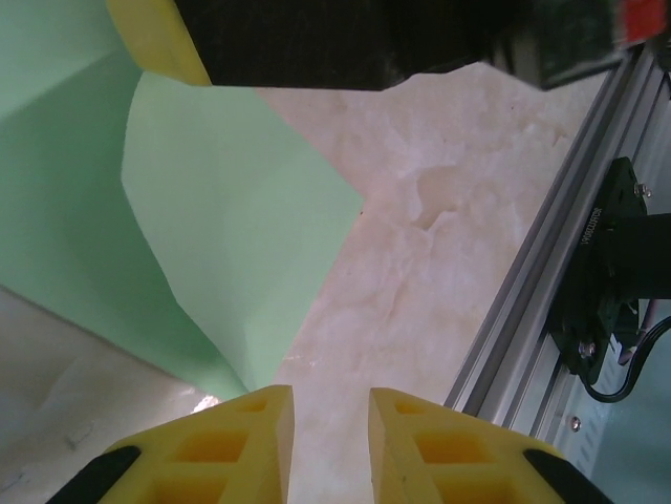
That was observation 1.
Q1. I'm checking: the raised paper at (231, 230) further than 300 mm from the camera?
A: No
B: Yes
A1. A: No

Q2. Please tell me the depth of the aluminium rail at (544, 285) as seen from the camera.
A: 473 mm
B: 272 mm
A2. B: 272 mm

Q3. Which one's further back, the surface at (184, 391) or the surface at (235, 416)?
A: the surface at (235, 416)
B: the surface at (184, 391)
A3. B: the surface at (184, 391)

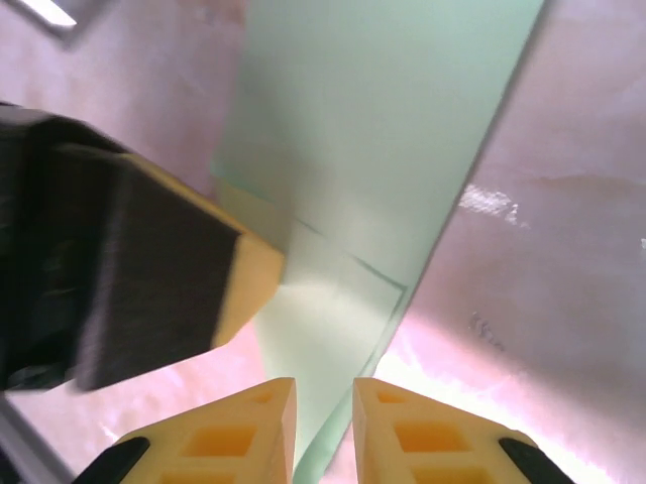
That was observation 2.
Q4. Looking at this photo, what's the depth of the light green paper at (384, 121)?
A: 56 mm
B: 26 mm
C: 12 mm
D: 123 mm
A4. D: 123 mm

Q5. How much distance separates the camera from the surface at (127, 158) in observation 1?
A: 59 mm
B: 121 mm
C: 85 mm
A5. B: 121 mm

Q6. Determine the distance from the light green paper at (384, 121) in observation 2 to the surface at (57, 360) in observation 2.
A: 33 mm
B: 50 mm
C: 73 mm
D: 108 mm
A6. D: 108 mm

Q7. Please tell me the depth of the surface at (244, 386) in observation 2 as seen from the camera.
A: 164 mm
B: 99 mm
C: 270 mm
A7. A: 164 mm

